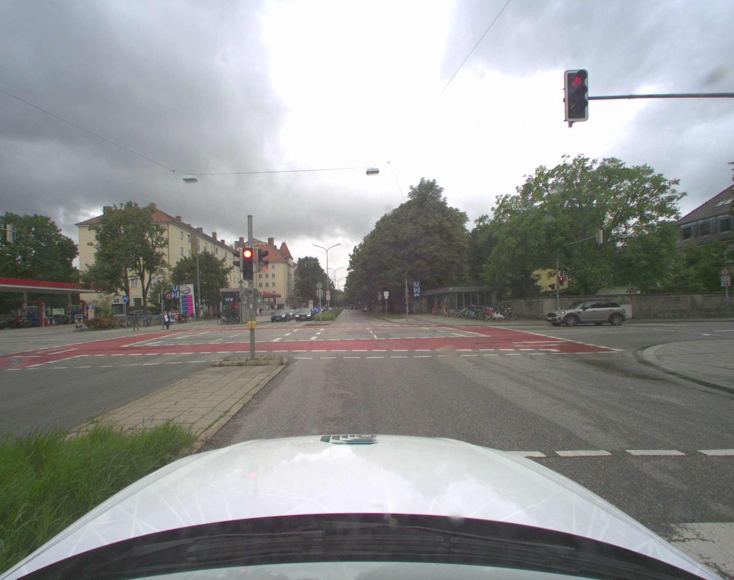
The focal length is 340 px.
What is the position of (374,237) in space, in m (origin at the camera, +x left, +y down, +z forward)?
(-1.03, -7.84, 53.10)

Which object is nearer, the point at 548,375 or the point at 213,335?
the point at 548,375

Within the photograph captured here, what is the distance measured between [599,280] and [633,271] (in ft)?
9.41

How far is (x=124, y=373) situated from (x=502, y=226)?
2796 cm

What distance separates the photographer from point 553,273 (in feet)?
110

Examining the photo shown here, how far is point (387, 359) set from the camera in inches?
379

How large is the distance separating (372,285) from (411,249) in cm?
715

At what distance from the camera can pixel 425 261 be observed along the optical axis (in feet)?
153

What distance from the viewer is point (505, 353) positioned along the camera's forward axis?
10.6m

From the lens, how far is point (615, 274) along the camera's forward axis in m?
28.4

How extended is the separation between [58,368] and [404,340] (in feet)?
38.6

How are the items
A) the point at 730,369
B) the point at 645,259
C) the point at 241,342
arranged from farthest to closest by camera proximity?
the point at 645,259, the point at 241,342, the point at 730,369

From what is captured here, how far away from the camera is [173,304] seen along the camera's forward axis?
51.3 meters

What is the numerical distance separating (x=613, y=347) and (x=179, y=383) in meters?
12.8

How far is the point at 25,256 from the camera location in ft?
171

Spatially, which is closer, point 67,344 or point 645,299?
point 67,344

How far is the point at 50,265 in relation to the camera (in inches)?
2188

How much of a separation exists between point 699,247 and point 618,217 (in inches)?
819

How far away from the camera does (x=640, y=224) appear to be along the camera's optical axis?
2701 centimetres

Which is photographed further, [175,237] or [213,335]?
[175,237]

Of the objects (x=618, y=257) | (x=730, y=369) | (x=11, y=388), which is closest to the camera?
(x=11, y=388)

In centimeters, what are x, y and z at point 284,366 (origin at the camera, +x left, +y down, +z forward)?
(210, 190, 846)

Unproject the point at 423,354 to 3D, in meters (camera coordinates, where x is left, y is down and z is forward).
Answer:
(-1.69, 1.97, 10.66)
